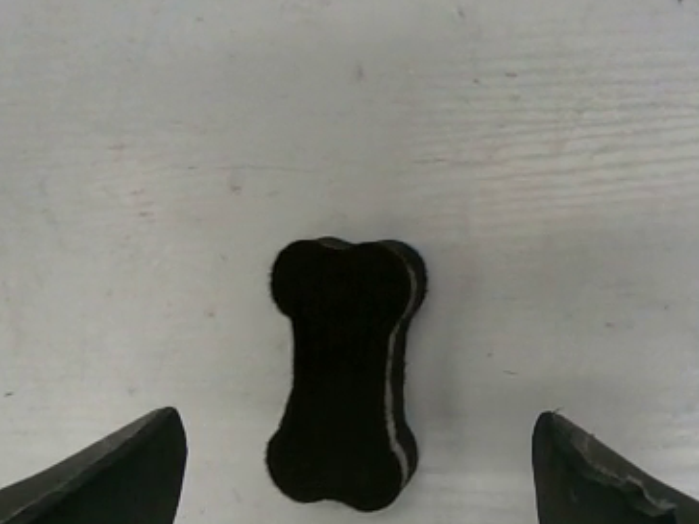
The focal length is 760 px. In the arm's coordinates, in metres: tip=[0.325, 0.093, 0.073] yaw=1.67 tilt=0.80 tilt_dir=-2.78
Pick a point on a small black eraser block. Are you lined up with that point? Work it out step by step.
Small black eraser block: pixel (342, 444)
Where the gripper would land if it went straight down: (426, 377)
Offset right in the image ≈ -0.019 m
Offset up in the image ≈ -0.016 m
Image right, in the arm's axes = (cos(yaw), sin(yaw)) = (cos(1.67), sin(1.67)) = (-0.099, 0.995)
Image up, in the arm's axes = (-sin(yaw), cos(yaw)) = (-0.995, -0.099)
Move = offset right · image right + offset up · image up = -0.019 · (-0.099, 0.995) + (-0.016) · (-0.995, -0.099) = (0.018, -0.017) m
New position = tip + move = (0.325, 0.093) + (0.018, -0.017) = (0.343, 0.076) m
Length of the move = √(0.018² + (-0.017)²) = 0.025 m
Lined up (within 0.02 m)? 0.025 ≥ 0.02, so no
